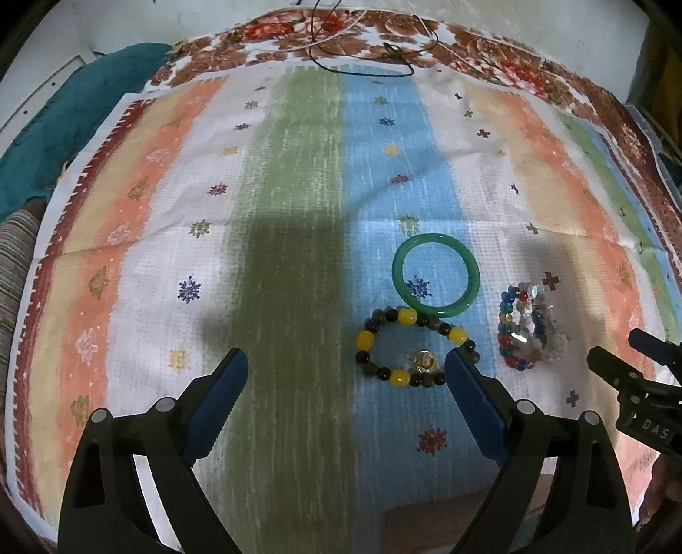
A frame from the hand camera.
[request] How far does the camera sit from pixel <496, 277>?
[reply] Approximately 20.5 centimetres
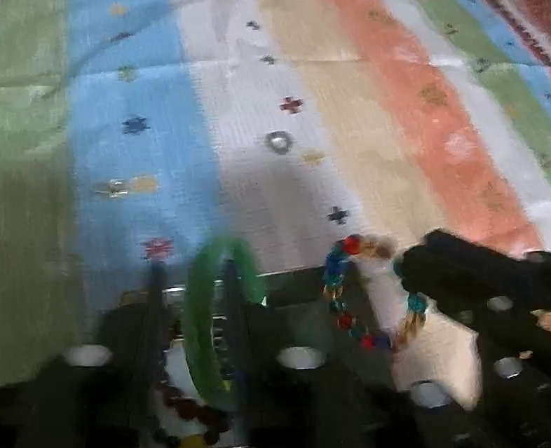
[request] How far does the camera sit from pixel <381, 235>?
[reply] Approximately 34.6 centimetres
